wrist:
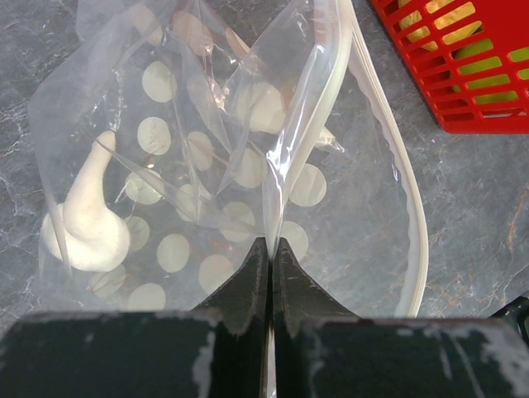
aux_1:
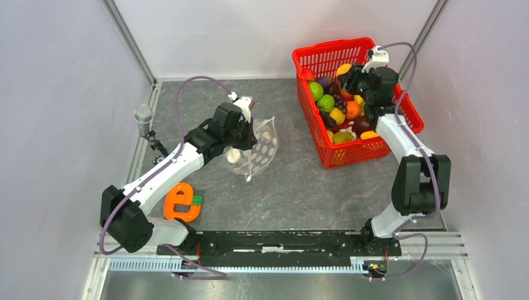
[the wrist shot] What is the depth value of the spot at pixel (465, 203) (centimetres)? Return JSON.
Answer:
{"value_cm": 38.9}
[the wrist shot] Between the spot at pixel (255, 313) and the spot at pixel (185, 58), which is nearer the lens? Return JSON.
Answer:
{"value": "spot at pixel (255, 313)"}
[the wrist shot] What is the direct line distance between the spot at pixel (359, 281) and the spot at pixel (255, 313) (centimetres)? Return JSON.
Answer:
{"value_cm": 30.5}
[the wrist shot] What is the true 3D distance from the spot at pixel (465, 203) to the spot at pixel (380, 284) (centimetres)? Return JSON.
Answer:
{"value_cm": 13.5}
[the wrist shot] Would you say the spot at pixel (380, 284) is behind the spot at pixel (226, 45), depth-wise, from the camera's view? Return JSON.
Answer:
{"value": true}
